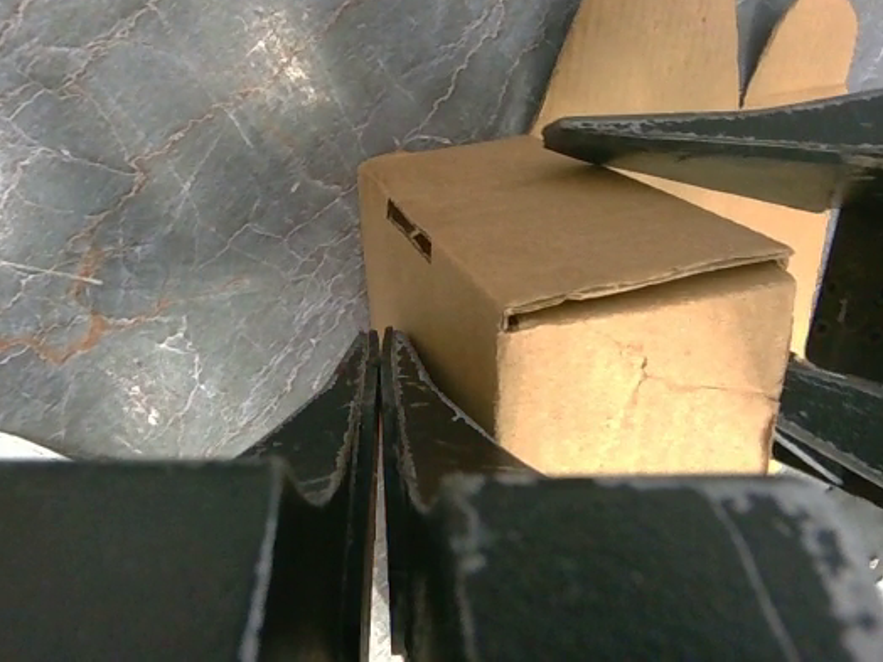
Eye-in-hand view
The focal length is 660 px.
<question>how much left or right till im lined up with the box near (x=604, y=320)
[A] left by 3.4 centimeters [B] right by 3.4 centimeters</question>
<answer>[B]</answer>
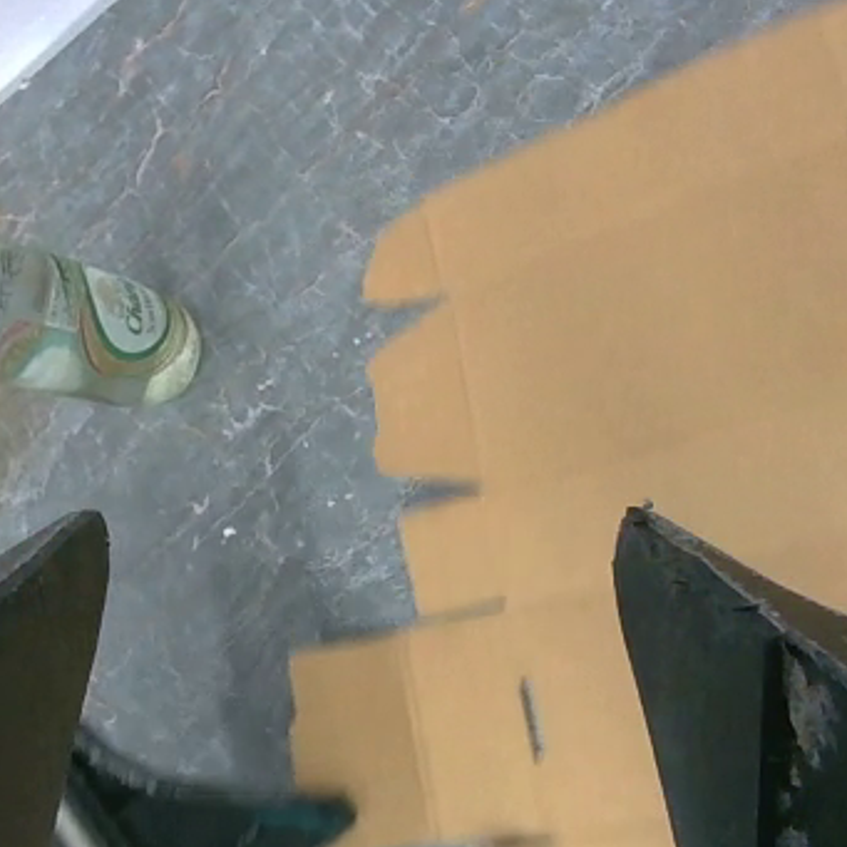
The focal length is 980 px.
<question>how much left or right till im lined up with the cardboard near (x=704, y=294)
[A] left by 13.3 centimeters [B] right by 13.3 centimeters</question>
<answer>[B]</answer>
